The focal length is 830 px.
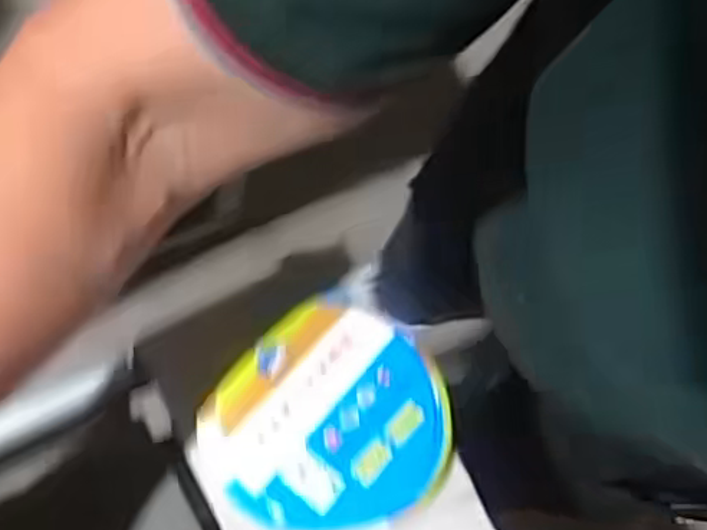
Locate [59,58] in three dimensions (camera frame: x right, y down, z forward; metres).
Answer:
(-0.088, -0.062, 0.249)

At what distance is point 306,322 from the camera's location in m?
0.44

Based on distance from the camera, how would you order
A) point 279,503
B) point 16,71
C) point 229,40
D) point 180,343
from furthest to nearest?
1. point 180,343
2. point 279,503
3. point 16,71
4. point 229,40

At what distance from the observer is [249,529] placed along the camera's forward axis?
0.42 meters

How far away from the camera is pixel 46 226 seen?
263 millimetres

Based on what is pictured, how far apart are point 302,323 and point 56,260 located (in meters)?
0.19

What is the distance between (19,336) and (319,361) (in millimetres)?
199

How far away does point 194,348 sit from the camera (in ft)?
1.49

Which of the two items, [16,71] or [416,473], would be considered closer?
[16,71]

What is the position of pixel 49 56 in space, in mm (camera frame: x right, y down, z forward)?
(-91, -63, 251)

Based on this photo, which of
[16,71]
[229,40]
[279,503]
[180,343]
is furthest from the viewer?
[180,343]

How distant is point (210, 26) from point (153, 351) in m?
0.25

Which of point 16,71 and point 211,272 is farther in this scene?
point 211,272

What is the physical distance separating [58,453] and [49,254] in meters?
0.20

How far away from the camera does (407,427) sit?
1.419 feet

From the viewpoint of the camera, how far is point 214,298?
0.46m

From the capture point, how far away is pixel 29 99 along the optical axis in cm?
25.1

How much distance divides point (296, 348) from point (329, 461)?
61 millimetres

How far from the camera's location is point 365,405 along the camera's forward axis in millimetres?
434

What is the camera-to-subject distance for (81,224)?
26.7 centimetres

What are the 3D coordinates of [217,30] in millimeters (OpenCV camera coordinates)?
(-36, -61, 228)

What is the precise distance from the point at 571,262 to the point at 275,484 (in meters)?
0.17
